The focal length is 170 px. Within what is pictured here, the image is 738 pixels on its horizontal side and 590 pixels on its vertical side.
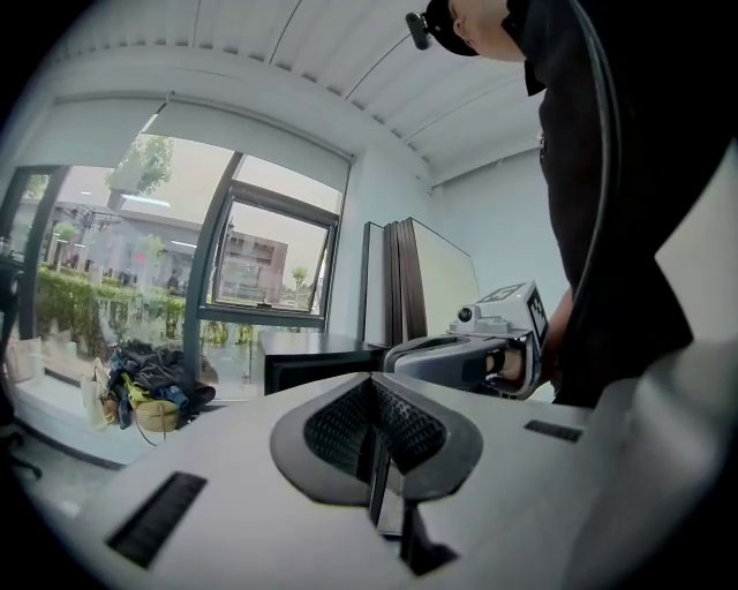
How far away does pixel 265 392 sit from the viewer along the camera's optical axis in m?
0.346

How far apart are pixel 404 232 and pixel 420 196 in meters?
1.027

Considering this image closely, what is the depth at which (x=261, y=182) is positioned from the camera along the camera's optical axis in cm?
105.5

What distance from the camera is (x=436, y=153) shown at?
63.15 inches

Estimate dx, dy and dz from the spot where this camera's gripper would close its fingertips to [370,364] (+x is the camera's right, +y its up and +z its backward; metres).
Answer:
(-0.004, -0.183, -0.419)

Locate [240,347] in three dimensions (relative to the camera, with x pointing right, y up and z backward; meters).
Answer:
(-0.855, -0.376, -0.965)

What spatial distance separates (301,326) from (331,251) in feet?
2.130

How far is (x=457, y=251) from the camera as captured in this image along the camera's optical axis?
4.498 ft

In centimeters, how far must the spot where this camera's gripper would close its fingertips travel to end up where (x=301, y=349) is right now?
39.9

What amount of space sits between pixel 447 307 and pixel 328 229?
114.0 cm

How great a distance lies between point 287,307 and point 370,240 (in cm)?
81.2

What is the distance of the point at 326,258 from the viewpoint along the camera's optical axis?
1.399 metres

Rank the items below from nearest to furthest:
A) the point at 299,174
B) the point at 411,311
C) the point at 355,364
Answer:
the point at 355,364 < the point at 411,311 < the point at 299,174

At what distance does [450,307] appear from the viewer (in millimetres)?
1059

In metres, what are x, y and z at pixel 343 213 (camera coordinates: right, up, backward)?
(-0.229, 0.675, -1.424)

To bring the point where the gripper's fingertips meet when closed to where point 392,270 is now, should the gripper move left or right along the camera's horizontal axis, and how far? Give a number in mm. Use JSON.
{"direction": "right", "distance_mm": 147}

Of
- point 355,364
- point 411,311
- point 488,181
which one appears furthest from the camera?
point 488,181

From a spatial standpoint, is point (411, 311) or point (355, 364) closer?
point (355, 364)

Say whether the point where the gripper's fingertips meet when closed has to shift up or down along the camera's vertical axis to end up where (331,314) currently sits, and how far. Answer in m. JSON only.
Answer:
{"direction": "down", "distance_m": 0.124}

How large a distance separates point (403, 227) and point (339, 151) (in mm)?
1066

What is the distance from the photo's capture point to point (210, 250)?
2.781 feet

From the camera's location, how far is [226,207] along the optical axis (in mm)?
915

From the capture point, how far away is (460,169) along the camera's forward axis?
1.567 meters

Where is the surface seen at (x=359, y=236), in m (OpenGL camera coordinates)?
(-0.074, 0.397, -1.228)

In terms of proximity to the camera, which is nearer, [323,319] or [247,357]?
[247,357]

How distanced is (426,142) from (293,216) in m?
1.596

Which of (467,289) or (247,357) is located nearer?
(247,357)
